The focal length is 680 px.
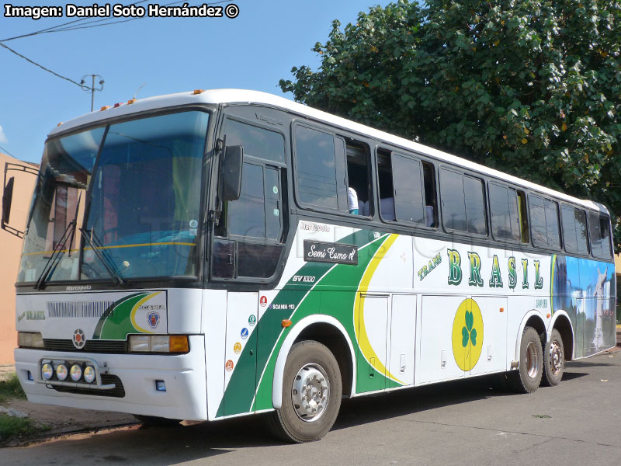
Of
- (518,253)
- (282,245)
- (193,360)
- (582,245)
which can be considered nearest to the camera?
(193,360)

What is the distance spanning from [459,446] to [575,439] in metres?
1.35

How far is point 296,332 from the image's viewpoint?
6.48 m

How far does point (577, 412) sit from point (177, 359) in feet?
19.2

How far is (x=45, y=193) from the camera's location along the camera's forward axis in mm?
6812

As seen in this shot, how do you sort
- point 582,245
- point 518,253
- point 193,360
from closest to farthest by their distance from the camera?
point 193,360, point 518,253, point 582,245

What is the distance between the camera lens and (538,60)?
46.1 feet

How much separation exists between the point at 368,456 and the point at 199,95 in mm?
3563

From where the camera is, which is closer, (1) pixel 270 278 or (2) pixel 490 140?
(1) pixel 270 278

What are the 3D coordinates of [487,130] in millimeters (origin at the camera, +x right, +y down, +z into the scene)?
(3594, -2093, 13922)

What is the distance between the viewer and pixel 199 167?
5.79 m

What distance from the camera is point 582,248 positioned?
13.3 m

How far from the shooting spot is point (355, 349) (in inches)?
285

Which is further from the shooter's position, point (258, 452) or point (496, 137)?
point (496, 137)

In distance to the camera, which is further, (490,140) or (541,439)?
(490,140)

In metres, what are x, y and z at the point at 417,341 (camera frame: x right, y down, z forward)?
(1.29, 1.31, 8.28)

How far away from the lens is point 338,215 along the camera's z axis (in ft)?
23.6

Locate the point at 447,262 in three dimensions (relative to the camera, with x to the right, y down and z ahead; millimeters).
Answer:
(1802, 383, 9000)

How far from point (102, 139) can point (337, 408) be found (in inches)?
138

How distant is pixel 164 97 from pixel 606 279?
1115 cm

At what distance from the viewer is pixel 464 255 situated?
9.39 m

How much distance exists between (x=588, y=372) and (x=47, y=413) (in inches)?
424

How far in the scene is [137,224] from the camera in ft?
19.2
